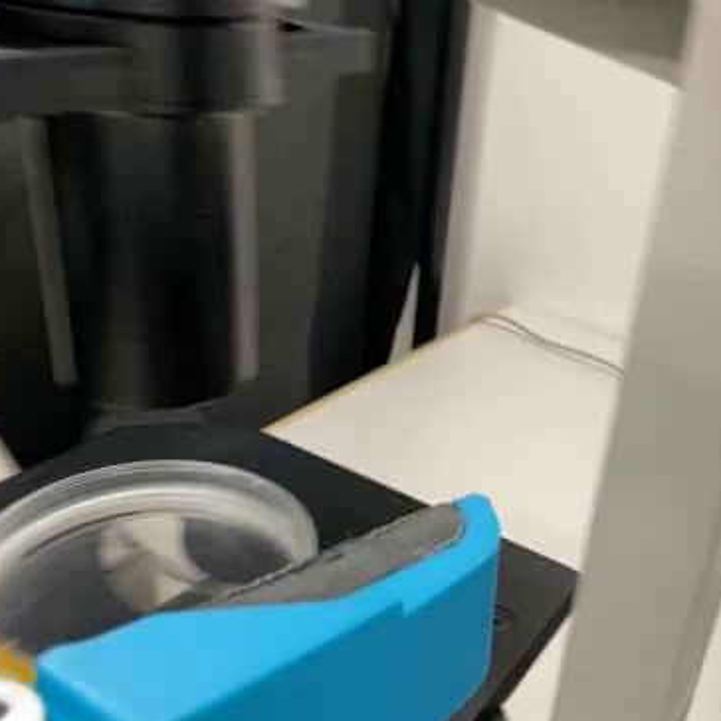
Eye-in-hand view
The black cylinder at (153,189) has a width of 42 mm.
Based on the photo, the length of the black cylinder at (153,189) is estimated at 66 mm.
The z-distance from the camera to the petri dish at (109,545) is 276 mm.
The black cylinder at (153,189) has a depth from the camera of 190 mm.
